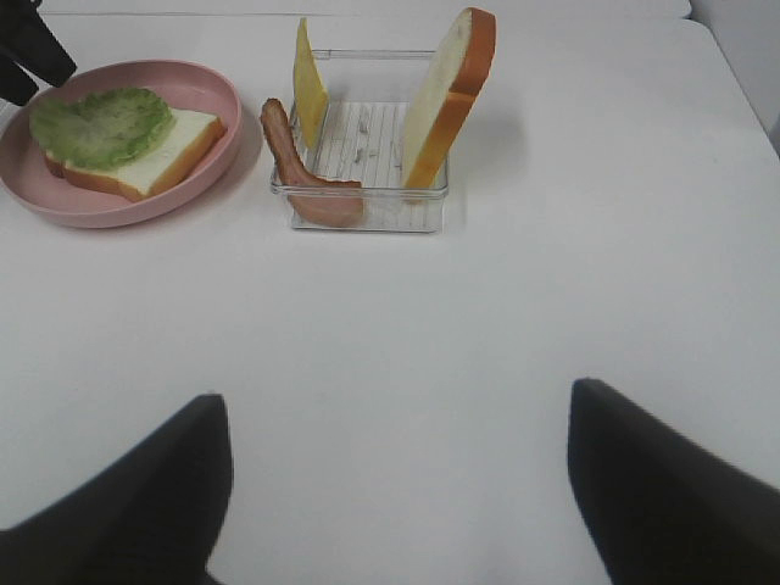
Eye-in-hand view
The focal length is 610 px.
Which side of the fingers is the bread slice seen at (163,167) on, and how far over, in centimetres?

Approximately 17.5 cm to the left.

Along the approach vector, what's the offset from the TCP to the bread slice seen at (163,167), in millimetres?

397 mm.

